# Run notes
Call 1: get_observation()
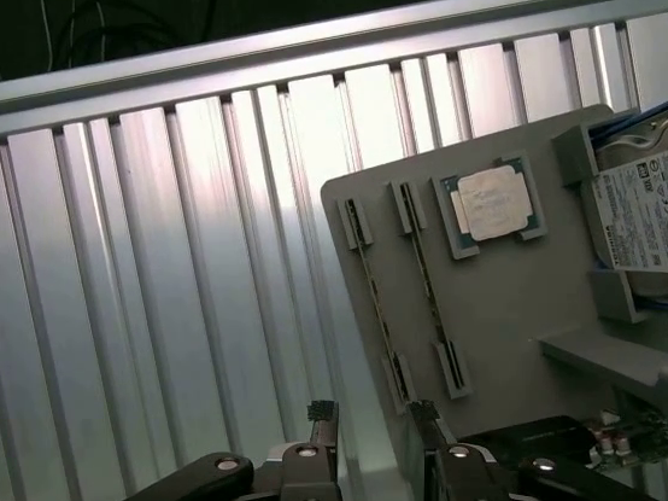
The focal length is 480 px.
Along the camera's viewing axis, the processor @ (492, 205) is 0.307 metres out.
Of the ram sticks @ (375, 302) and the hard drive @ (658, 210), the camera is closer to the hard drive.
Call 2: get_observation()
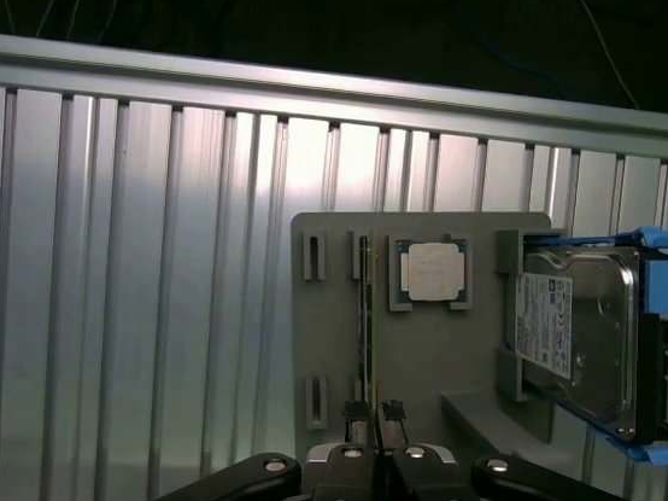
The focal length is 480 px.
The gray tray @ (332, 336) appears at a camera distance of 0.363 metres.
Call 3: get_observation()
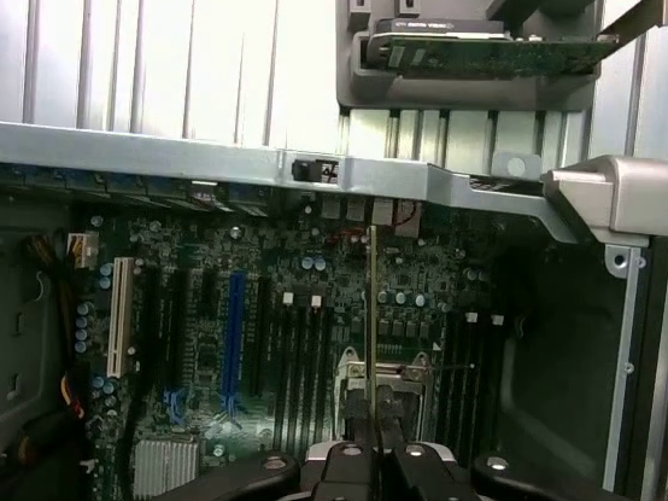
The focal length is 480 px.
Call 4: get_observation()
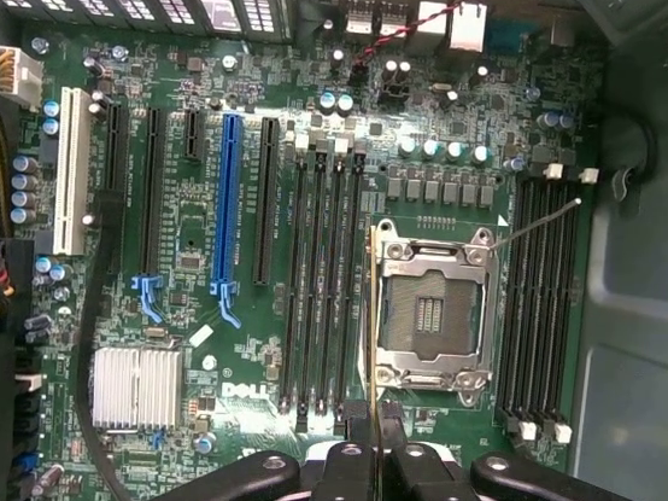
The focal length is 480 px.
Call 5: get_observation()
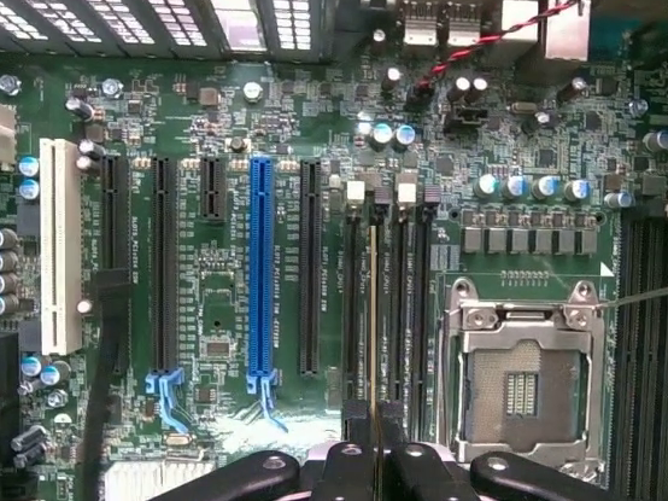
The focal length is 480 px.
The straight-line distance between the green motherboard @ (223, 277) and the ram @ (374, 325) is 0.068 metres.
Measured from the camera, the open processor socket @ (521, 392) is 0.209 metres away.
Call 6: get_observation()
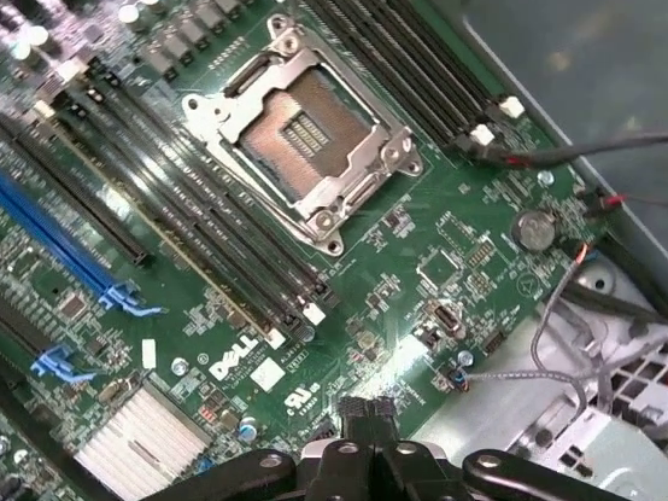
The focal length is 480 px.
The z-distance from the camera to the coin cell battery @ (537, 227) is 0.238 metres.
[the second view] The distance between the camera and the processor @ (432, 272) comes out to 0.356 metres.
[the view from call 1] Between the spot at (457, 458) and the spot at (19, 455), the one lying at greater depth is the spot at (19, 455).
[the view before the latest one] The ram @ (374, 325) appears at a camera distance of 0.205 metres.
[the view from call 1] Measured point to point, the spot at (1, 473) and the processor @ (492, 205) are 0.387 metres apart.
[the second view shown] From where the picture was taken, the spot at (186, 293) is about 0.364 metres away.
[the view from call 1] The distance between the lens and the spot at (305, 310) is 0.330 metres.
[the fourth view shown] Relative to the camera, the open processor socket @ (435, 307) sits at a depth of 0.266 metres.
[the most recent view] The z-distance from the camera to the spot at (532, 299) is 0.244 metres.
